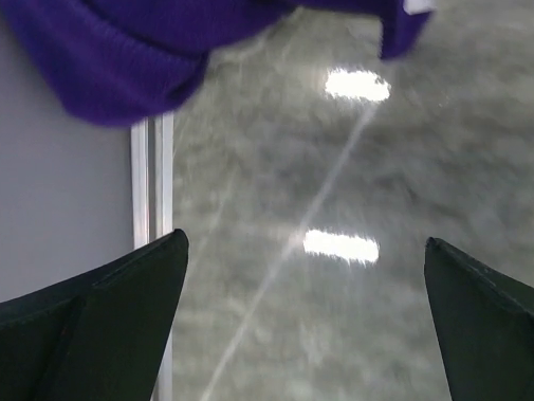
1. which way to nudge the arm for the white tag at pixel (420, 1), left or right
right
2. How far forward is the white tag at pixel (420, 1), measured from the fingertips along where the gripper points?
around 8.1 cm
